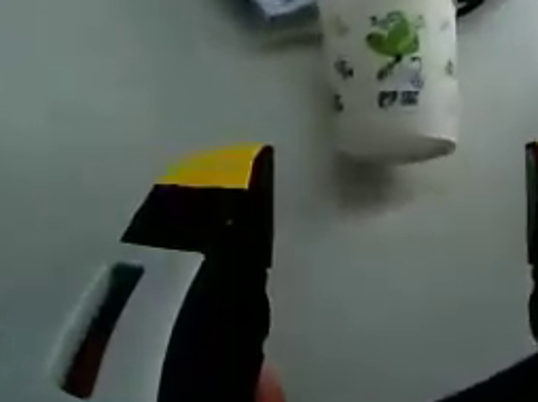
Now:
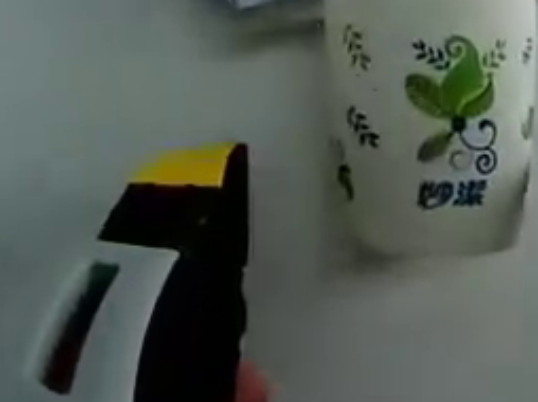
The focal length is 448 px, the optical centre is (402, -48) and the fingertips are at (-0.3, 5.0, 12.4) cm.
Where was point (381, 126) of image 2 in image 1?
[354, 63]
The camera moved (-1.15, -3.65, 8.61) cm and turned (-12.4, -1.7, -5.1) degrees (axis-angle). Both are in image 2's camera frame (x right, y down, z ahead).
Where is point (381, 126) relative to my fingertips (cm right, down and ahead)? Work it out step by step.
Same point in image 1: (354, 63)
Lens distortion: small
Corrected for the turn = (354, 63) rotated by (12.4, 1.7, 5.1) degrees = (363, -40)
Parallax in y = -40 - 126 = -166 px
Pixels from centre = -40 - (-48) = 8 px
Depth = (focal length * move down - pixels from centre * move ahead) / parallax = (448 * (-3.65) - 8 * 8.61) / (-166) = (-1635.2 - 68.88) / (-166) = -1704.08 / (-166) = 10.3 cm
Right of the camera ~ -0.5 cm
Down from the camera ~ 4.2 cm
Offset = (right, down, depth) - fingertips = (-0.5, 4.2, 10.3) - (-0.3, 5.0, 12.4) = (-0.2, -0.8, -2.1) cm
Between the fingers? yes
